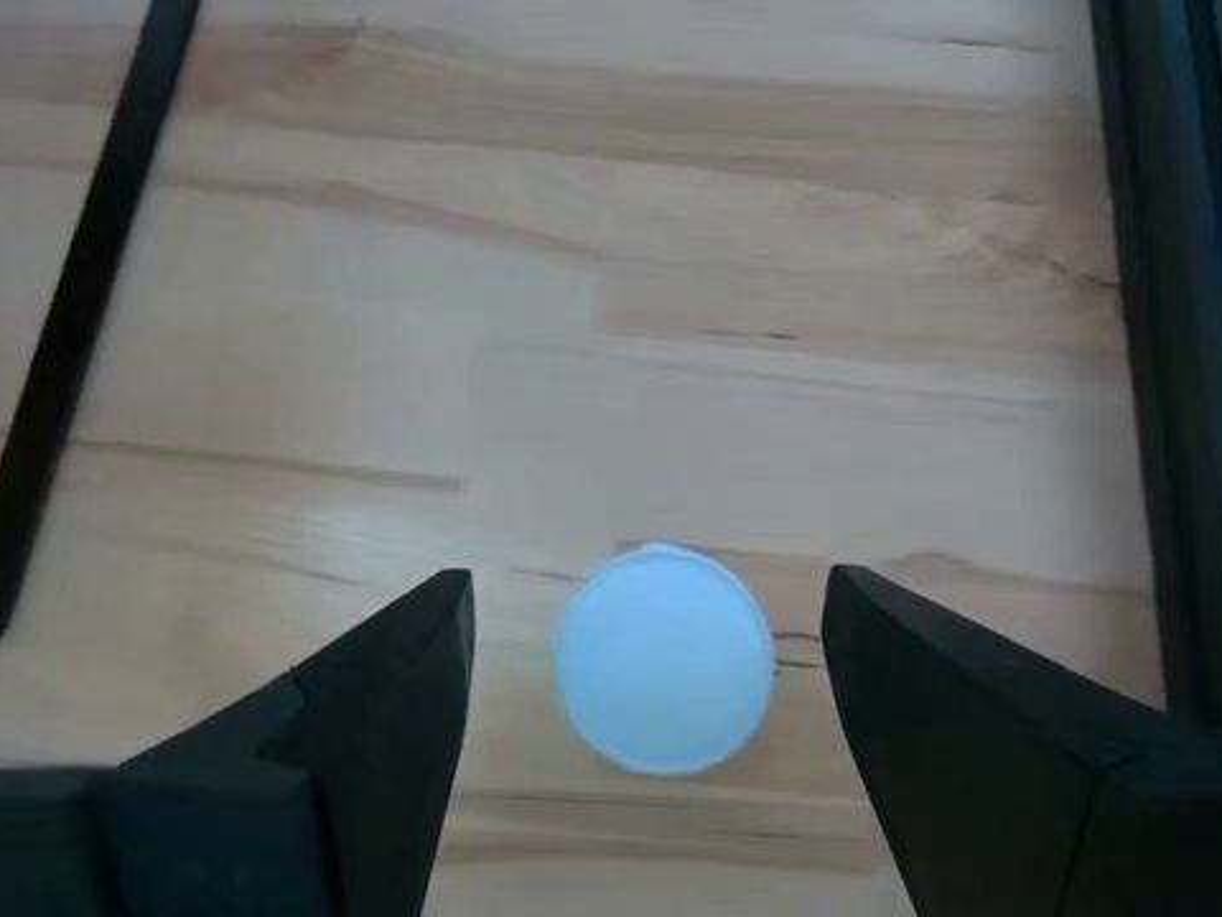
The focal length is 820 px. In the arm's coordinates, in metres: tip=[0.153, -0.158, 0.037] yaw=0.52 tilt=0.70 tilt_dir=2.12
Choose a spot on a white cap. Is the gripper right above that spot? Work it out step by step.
White cap: at (663, 640)
Going straight down, the gripper lands at: (653, 602)
Error right in the picture ≈ 0.000 m
Error up in the picture ≈ -0.007 m
Picture right, in the arm's axes = (cos(yaw), sin(yaw)) = (cos(0.52), sin(0.52)) = (0.868, 0.497)
Picture up, in the arm's axes = (-sin(yaw), cos(yaw)) = (-0.497, 0.868)
Move = error right · picture right + error up · picture up = 0.000 · (0.868, 0.497) + (-0.007) · (-0.497, 0.868) = (0.003, -0.006) m
New position = tip + move = (0.153, -0.158) + (0.003, -0.006) = (0.156, -0.164) m
Distance to move = √(0.003² + (-0.006)²) = 0.007 m
Lined up (within 0.02 m)? 0.007 < 0.02, so yes
